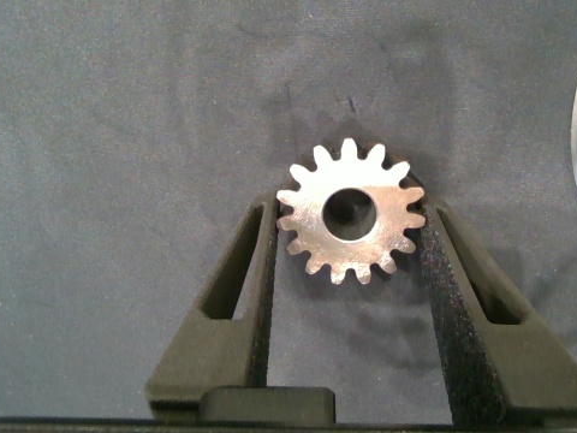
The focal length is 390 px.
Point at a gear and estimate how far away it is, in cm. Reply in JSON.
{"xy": [350, 218], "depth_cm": 12.8}
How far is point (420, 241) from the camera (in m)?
0.126
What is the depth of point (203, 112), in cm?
12.8
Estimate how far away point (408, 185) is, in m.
0.116
